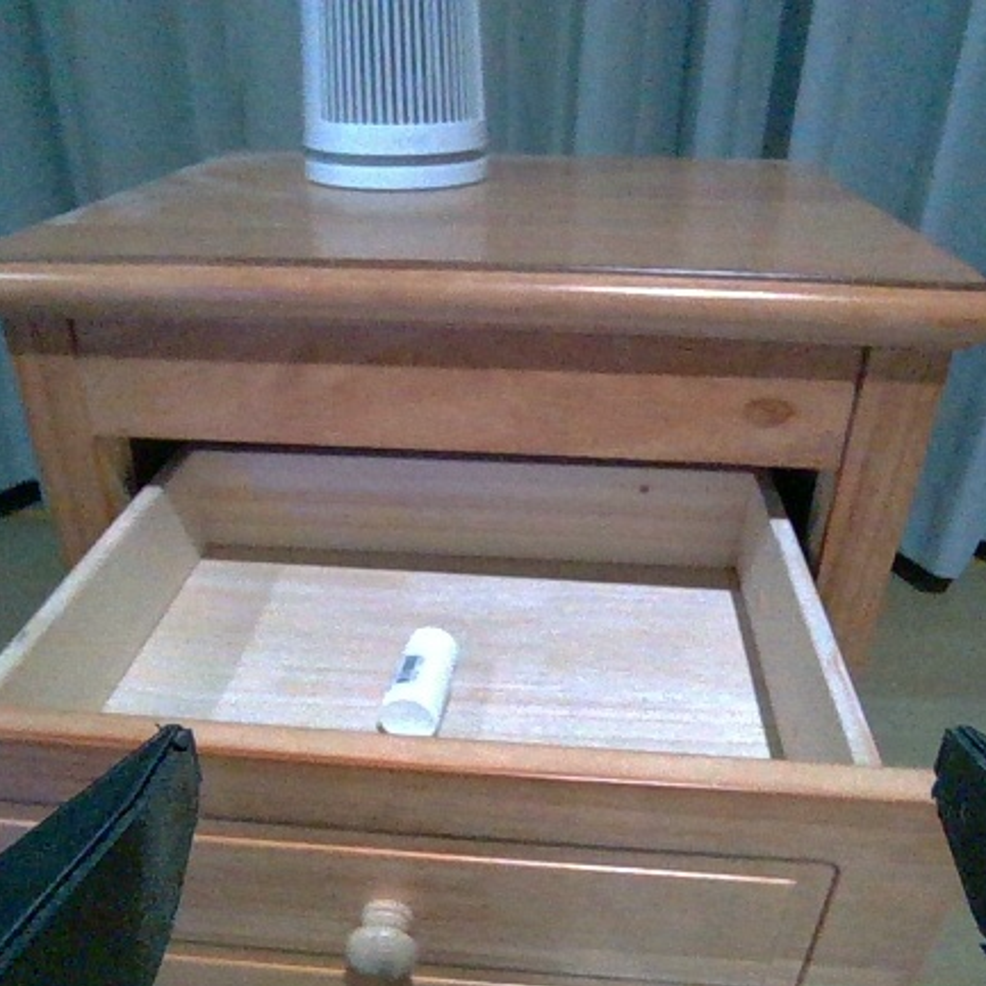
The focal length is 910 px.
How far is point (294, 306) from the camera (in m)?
0.419
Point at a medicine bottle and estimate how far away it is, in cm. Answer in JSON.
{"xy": [422, 679], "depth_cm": 43.0}
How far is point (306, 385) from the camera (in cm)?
45.0
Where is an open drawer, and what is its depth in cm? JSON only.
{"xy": [670, 875], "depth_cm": 29.9}
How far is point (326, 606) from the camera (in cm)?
52.0
